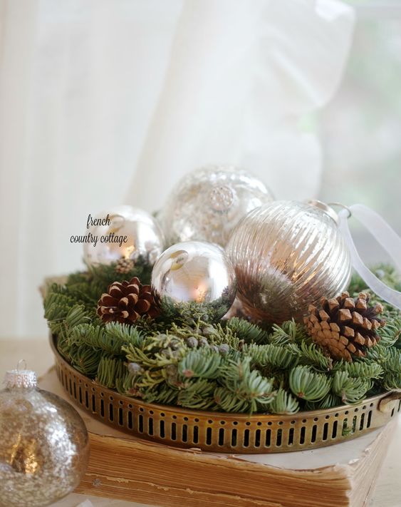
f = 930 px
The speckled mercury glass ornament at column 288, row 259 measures 9.2 cm across.
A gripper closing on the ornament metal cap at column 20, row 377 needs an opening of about 2.2 cm.
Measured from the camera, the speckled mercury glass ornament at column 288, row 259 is 72.2 cm away.
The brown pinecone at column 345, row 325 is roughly 5.6 cm across.
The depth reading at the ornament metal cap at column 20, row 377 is 63.1 cm.
